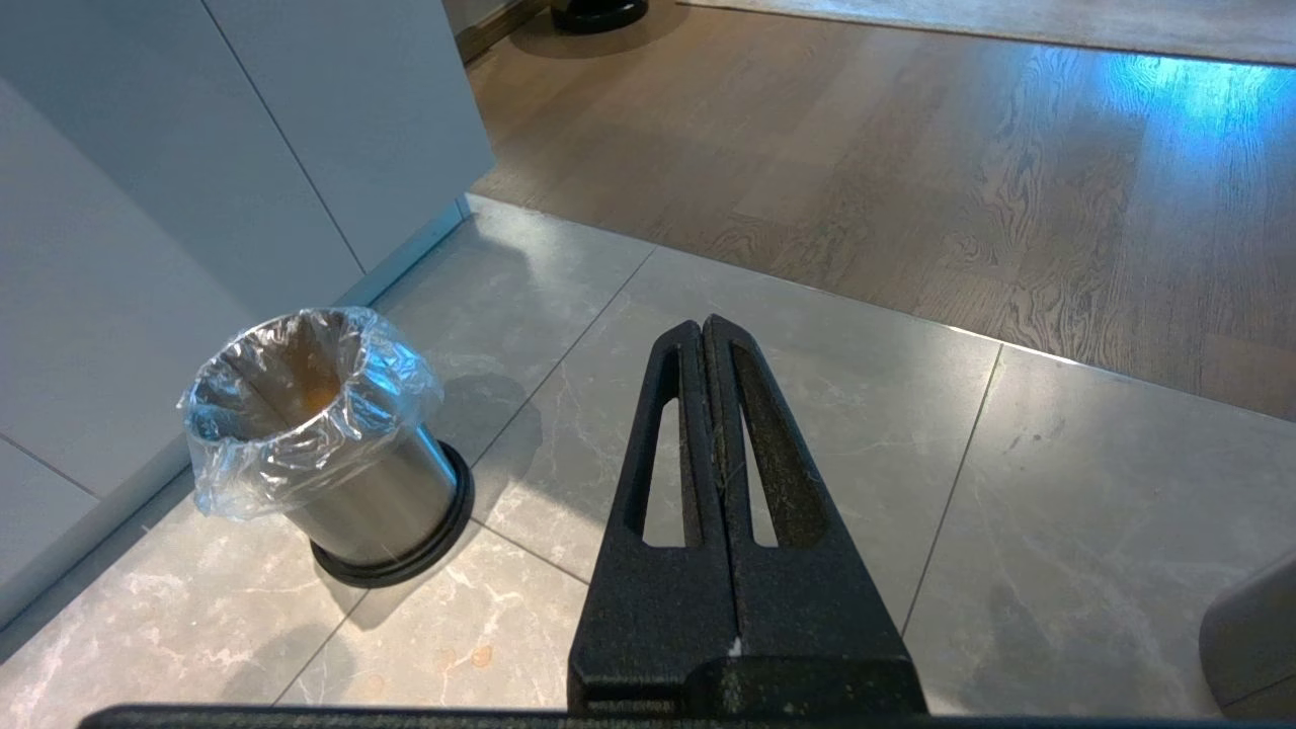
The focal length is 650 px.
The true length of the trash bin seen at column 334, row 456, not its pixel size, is 0.34 m.
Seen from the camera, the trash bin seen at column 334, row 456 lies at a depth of 0.63 m.
